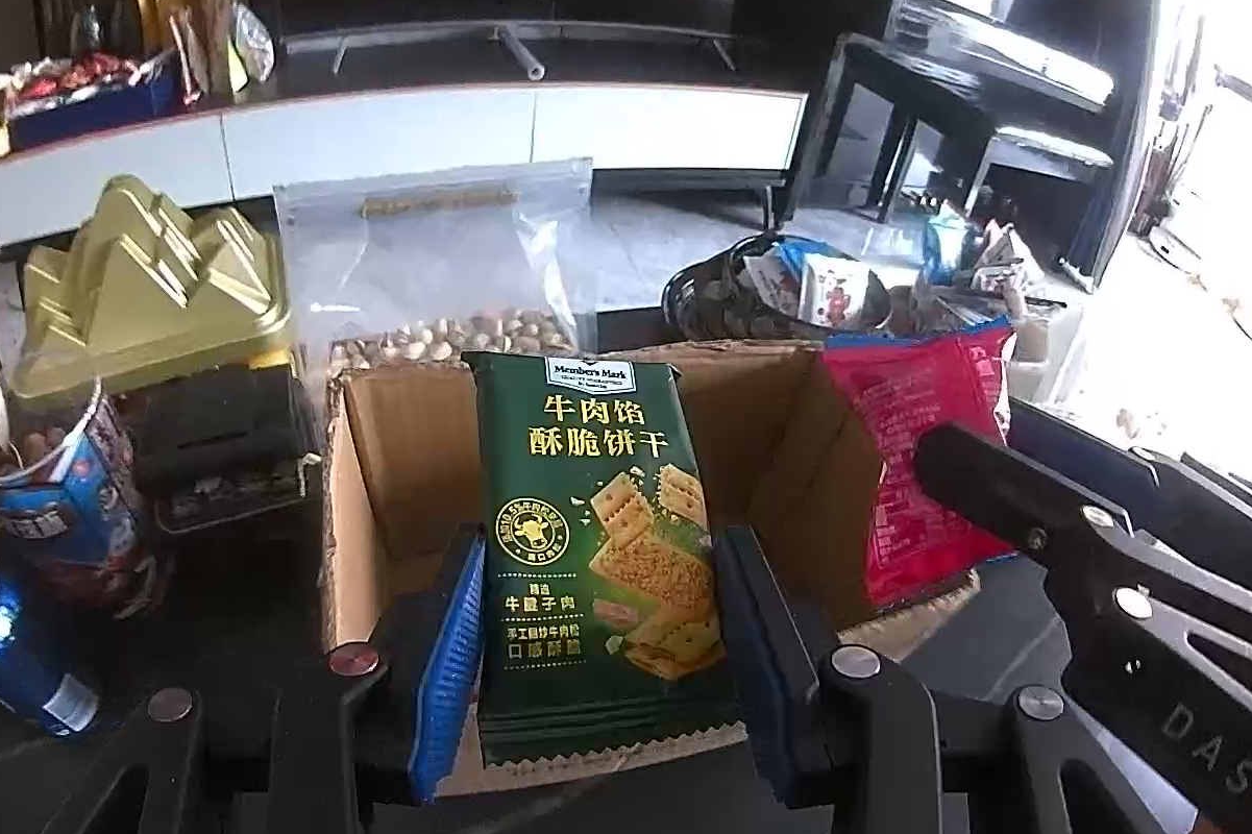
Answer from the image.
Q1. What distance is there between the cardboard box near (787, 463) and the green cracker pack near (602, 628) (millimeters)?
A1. 258mm

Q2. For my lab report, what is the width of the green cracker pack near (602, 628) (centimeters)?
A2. 4.2cm

